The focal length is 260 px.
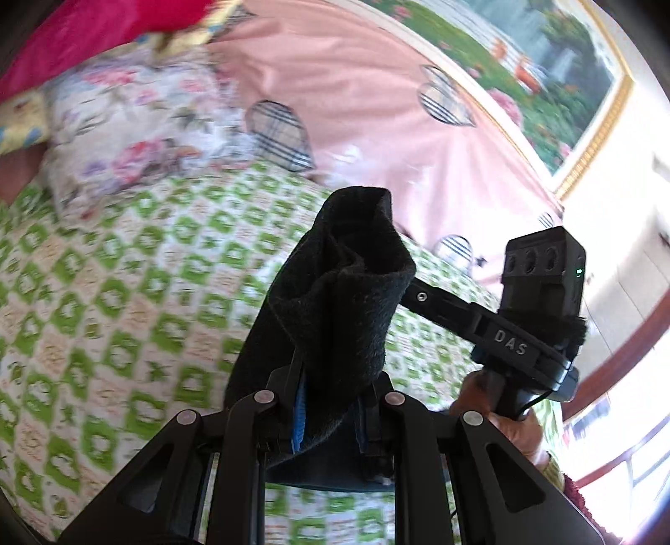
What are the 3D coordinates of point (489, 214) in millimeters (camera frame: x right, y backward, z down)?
(460, -622, -193)

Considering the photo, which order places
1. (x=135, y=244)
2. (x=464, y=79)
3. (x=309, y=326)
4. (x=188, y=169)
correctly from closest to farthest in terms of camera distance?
(x=309, y=326), (x=135, y=244), (x=188, y=169), (x=464, y=79)

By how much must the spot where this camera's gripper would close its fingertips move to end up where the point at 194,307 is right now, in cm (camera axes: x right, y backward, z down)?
(-16.1, -14.6, -0.4)

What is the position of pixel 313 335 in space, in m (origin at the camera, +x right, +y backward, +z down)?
(-0.005, -0.085, 0.018)

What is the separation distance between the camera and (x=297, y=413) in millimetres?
77

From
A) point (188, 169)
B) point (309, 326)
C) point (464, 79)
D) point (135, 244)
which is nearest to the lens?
point (309, 326)

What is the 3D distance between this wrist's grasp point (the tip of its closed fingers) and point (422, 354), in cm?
39.0

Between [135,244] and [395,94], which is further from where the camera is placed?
[395,94]

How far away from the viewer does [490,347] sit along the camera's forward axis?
0.334 feet

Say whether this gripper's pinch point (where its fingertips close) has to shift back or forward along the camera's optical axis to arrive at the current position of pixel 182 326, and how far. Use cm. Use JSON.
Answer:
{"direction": "forward", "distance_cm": 12.4}

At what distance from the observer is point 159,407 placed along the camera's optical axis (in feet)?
0.599

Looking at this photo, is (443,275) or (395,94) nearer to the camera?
(395,94)

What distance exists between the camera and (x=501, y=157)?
546 millimetres

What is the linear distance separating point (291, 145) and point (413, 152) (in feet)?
0.895

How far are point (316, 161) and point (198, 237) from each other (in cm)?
31.8

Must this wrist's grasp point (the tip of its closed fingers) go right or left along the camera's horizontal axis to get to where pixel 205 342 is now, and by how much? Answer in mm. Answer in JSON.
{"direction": "left", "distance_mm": 140}

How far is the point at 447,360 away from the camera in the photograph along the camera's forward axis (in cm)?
48.7

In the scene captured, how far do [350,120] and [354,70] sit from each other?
11.2cm

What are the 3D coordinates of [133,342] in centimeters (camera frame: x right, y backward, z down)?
(-20.4, -20.4, 6.3)

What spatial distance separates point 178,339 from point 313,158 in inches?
17.68

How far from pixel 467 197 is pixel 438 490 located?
27.51 inches

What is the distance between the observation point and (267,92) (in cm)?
43.0

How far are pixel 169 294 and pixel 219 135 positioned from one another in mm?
339

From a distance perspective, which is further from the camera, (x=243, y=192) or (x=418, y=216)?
(x=418, y=216)

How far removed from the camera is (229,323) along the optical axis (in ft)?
0.955

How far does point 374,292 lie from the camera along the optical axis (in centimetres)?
7.5

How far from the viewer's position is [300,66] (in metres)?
0.378
